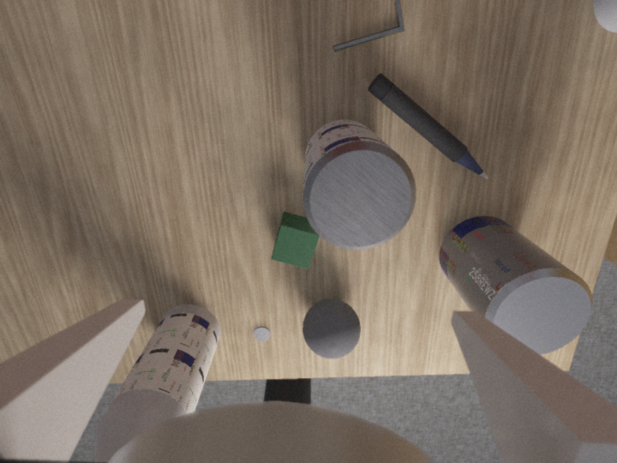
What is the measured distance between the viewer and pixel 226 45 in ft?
0.949

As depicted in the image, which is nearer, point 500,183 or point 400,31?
point 400,31

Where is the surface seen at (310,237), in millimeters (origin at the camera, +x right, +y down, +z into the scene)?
(2, 5, 315)

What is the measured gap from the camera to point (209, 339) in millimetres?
360

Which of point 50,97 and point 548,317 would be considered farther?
point 50,97

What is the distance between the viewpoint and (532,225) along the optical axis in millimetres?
348

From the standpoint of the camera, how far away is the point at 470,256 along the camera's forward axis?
298mm

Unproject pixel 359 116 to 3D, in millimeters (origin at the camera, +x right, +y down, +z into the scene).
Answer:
(43, -97, 310)

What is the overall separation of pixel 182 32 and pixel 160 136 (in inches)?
3.34

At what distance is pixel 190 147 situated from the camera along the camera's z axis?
1.049 ft

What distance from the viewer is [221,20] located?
0.282 meters

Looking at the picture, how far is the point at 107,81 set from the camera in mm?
299

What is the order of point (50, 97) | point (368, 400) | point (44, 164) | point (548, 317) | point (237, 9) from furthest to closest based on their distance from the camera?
point (368, 400)
point (44, 164)
point (50, 97)
point (237, 9)
point (548, 317)

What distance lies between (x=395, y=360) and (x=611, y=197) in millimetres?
262

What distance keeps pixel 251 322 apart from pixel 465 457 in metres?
1.527

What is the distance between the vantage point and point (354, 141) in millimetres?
203

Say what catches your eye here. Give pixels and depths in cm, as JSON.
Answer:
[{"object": "bottle", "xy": [161, 378], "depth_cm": 29.0}, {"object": "coin", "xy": [261, 333], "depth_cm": 39.4}, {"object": "ball", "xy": [332, 328], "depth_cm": 33.2}, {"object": "cube", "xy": [295, 241], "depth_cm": 31.7}, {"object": "marker", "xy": [423, 123], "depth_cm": 29.6}, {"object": "can", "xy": [356, 186], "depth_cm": 20.7}]

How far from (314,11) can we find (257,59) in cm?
5.6
